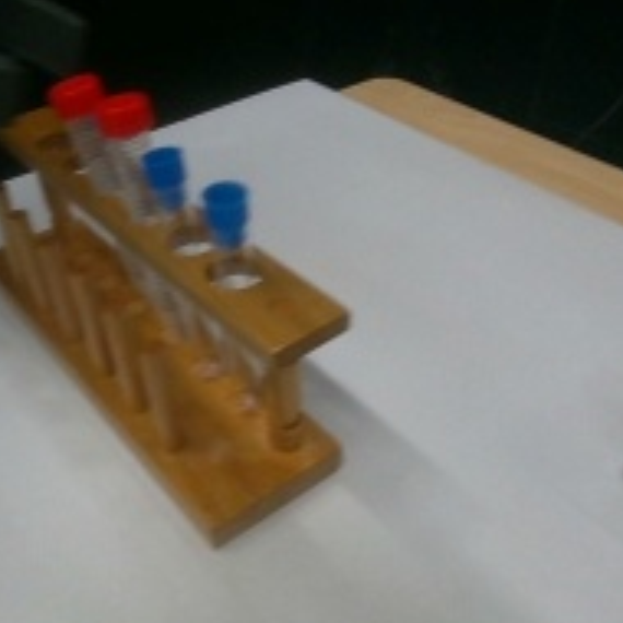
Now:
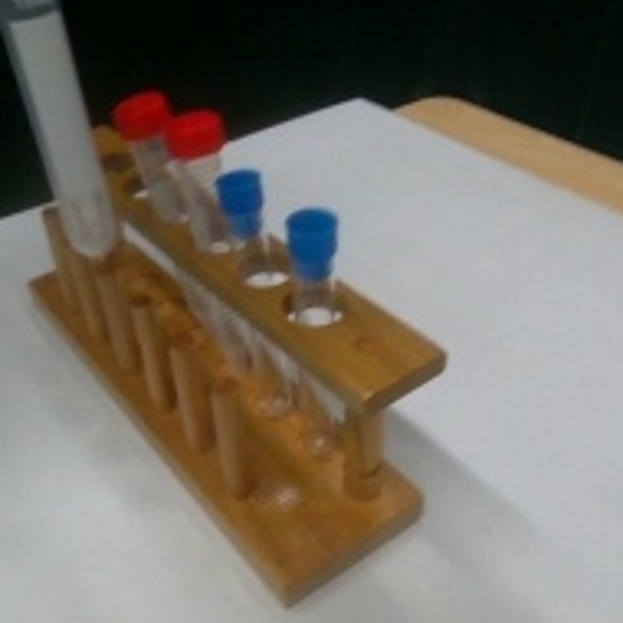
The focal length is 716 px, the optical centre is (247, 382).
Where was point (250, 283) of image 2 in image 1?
[179, 253]
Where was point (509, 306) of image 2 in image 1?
[435, 276]
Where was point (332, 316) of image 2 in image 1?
[250, 281]
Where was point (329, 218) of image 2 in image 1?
[241, 189]
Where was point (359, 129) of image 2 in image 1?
[302, 109]
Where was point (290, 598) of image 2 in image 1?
[217, 540]
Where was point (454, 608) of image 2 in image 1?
[366, 546]
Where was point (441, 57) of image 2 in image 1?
[400, 37]
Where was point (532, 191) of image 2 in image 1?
[464, 168]
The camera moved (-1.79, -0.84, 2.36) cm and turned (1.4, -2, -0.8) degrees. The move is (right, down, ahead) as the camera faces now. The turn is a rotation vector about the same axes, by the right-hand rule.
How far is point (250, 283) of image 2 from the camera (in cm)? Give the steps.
Same point in image 1: (179, 253)
Lens distortion: small
Corrected for the turn = (179, 253) rotated by (-1.4, 2, 0.8) degrees = (206, 271)
Disparity in x = 206 − 250 = -44 px
Pixels from centre = 206 − 247 = -41 px
Depth = (focal length × move right − pixels from centre × move ahead) / disparity = (716 × (-1.79) − (-41) × 2.36) / (-44) = (-1281.64 − (-96.76)) / (-44) = -1184.88 / (-44) = 26.9 cm
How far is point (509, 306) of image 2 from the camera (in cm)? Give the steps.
Same point in image 1: (435, 276)
Lens distortion: small
Corrected for the turn = (435, 276) rotated by (-1.4, 2, 0.8) degrees = (463, 296)
Disparity in x = 463 − 509 = -46 px
Pixels from centre = 463 − 247 = 216 px
Depth = (focal length × move right − pixels from centre × move ahead) / disparity = (716 × (-1.79) − 216 × 2.36) / (-46) = (-1281.64 − 509.76) / (-46) = -1791.4 / (-46) = 38.9 cm
